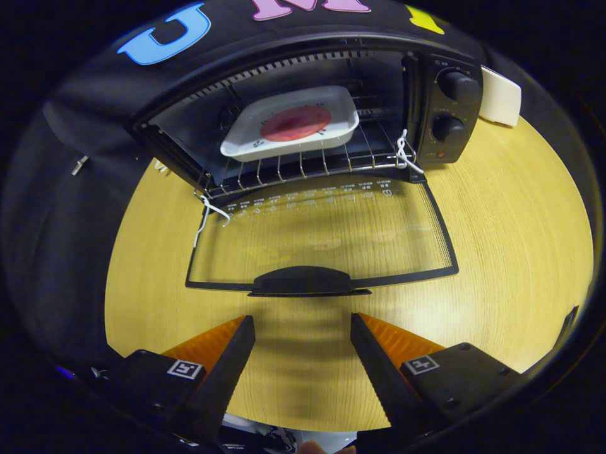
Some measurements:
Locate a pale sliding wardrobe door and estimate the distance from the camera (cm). No pale sliding wardrobe door visible.
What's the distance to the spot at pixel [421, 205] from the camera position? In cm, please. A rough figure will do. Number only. 21
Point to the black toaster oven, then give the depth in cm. [297, 107], 21 centimetres
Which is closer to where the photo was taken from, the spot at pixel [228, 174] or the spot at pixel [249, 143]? spot at pixel [249, 143]
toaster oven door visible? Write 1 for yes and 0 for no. 1
